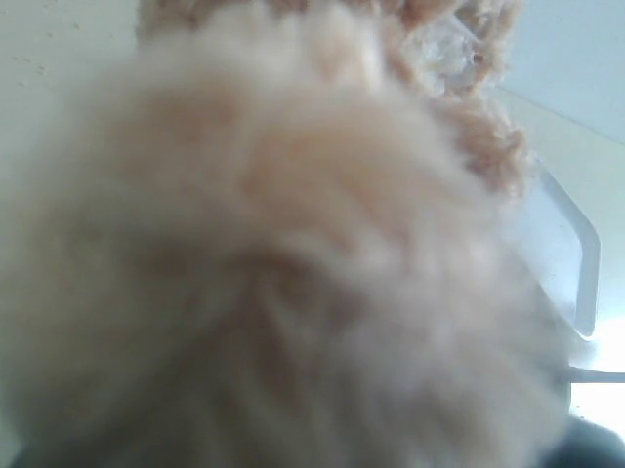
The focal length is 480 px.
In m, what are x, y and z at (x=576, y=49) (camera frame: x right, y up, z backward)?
(0.326, 0.200, -0.596)

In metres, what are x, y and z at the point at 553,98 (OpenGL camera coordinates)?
(0.340, 0.159, -0.680)

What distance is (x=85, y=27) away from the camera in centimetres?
29.1

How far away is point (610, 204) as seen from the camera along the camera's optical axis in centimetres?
67.9

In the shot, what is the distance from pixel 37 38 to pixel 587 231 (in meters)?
0.597

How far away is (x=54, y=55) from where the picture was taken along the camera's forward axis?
0.892 ft

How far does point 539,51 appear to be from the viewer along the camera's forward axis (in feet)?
1.934

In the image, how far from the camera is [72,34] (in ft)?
0.932

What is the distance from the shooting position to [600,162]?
0.729 m

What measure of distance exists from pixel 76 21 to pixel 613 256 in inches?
24.85

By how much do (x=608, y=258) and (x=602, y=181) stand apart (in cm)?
15.1

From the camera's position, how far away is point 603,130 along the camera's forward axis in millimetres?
774

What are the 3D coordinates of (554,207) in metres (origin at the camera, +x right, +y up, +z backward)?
(0.285, 0.006, -0.567)

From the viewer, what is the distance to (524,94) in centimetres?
66.4

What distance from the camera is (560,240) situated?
1.771ft
